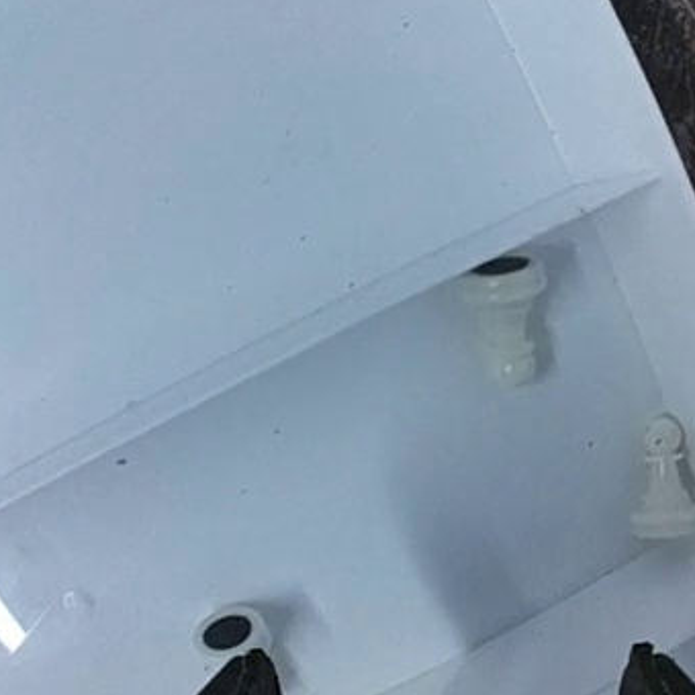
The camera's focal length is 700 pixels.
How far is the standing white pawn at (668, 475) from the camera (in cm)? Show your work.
Real size ≈ 2.6 cm
Edge pixels: (668, 413), (668, 538)
Apparent size = 538 − 413 = 125 px
Depth = focal length × real size ÷ apparent size = 700 × 2.6 ÷ 125 = 14.6 cm
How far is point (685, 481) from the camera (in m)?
0.142
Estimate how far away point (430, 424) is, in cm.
13.4
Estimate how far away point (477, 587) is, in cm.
14.0
